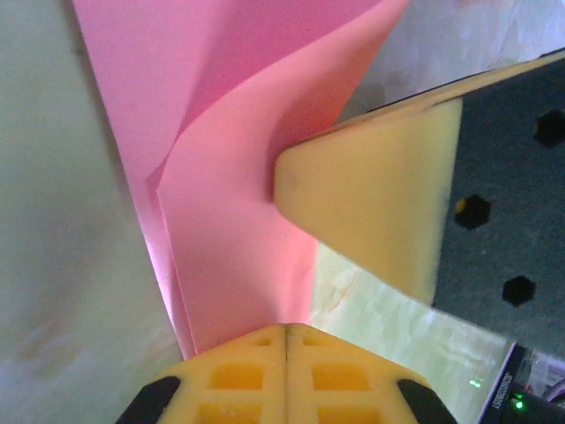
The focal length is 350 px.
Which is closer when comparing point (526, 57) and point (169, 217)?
point (169, 217)

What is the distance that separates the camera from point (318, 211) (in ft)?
0.24

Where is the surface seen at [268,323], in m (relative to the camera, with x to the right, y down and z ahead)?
(-0.004, 0.030, 0.093)

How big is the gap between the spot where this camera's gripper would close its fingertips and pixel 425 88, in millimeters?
103

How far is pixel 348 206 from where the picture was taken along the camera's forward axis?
0.225 ft

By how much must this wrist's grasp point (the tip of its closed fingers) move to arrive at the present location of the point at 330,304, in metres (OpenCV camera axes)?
(0.014, 0.000, 0.017)

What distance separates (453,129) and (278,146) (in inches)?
1.63

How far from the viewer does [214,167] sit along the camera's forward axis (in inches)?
2.90

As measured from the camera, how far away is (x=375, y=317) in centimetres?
13.5

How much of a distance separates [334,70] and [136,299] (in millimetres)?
75

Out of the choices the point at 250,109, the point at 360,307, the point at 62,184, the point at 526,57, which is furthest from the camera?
the point at 526,57

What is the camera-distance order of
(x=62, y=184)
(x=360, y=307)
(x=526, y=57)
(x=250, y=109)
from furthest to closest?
(x=526, y=57), (x=360, y=307), (x=250, y=109), (x=62, y=184)

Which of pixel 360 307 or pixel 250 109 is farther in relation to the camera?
pixel 360 307

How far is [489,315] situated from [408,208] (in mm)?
25

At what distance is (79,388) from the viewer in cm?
6.1

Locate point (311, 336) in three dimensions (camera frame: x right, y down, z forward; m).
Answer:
(0.007, 0.029, 0.081)

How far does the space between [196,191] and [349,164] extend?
0.103 ft

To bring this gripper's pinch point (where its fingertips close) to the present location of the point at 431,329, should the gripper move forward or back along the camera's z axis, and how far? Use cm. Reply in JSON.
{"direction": "forward", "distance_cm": 8.6}

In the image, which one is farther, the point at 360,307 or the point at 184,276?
the point at 360,307

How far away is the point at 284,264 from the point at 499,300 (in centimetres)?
5.0

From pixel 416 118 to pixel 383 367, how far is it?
4.7cm

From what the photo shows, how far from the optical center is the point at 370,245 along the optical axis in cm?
6.7

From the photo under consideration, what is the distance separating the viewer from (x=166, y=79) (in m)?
0.06

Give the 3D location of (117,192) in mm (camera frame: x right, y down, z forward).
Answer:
(-29, -3, 61)

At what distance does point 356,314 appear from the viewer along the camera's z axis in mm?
124

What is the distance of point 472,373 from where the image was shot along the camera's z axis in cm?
25.6

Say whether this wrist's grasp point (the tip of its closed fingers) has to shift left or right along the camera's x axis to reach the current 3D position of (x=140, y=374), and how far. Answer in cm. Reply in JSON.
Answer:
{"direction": "left", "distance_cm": 3.0}
